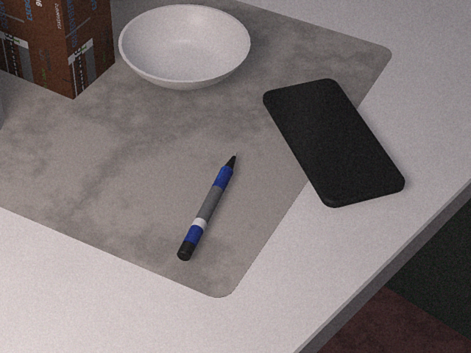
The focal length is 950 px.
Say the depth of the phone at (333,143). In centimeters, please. about 81.3 cm
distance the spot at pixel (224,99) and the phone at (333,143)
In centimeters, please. about 11.5 cm
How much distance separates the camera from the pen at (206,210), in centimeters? about 74.9 cm
